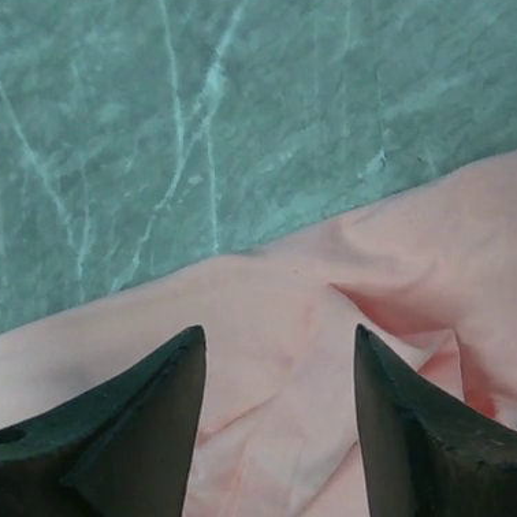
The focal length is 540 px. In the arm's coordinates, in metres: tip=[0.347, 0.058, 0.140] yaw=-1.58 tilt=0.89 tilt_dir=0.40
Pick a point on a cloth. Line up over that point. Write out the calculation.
Cloth: pixel (475, 270)
Where the gripper would land: (396, 294)
Offset right in the picture ≈ 0.035 m
Offset up in the picture ≈ 0.012 m
Picture right, in the arm's axes = (cos(yaw), sin(yaw)) = (cos(-1.58), sin(-1.58)) = (-0.009, -1.000)
Picture up, in the arm's axes = (-sin(yaw), cos(yaw)) = (1.000, -0.009)
Move = offset right × picture right + offset up × picture up = 0.035 × (-0.009, -1.000) + 0.012 × (1.000, -0.009) = (0.012, -0.035) m
New position = tip + move = (0.347, 0.058) + (0.012, -0.035) = (0.359, 0.023) m
Distance to move = √(0.012² + (-0.035)²) = 0.037 m
Lined up to begin with (within 0.02 m)? 0.037 ≥ 0.02, so no
